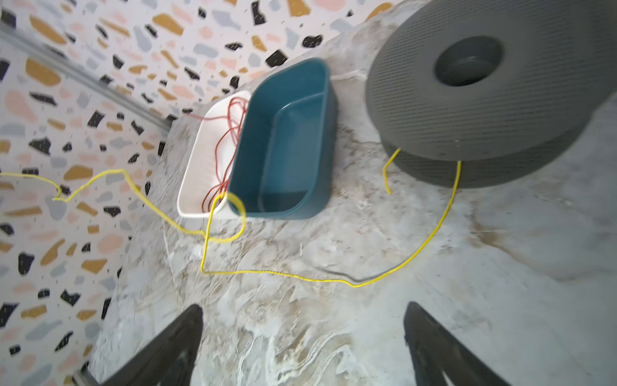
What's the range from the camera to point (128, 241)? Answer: I'd estimate 70.0 cm.
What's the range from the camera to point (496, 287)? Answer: I'd estimate 19.4 cm.
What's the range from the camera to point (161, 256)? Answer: I'd estimate 52.3 cm.
